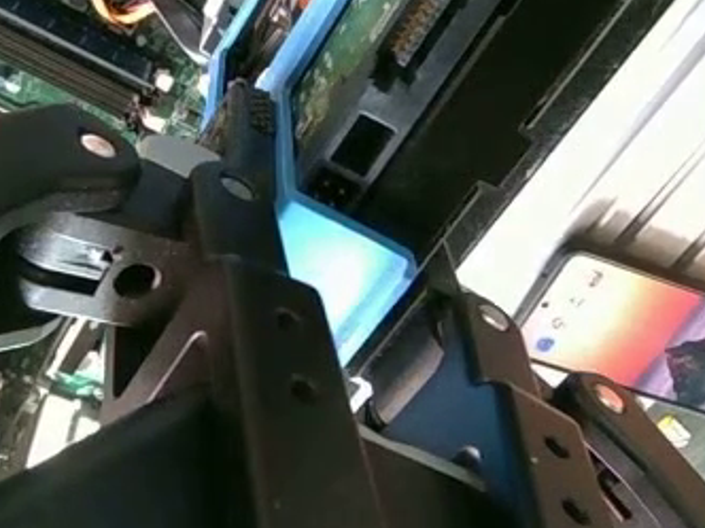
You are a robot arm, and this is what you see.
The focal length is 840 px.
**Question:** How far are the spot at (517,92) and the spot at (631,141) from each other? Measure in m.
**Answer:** That's roughly 0.343 metres.

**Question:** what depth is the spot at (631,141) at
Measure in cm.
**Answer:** Looks like 44.6 centimetres.

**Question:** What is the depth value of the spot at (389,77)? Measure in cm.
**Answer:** I'd estimate 12.5 centimetres.

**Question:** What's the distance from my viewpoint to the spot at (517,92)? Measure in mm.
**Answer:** The spot at (517,92) sits about 125 millimetres away.

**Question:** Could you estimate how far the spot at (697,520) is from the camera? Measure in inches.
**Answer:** 4.1 inches, roughly.

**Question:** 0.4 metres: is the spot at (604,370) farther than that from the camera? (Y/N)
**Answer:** Y

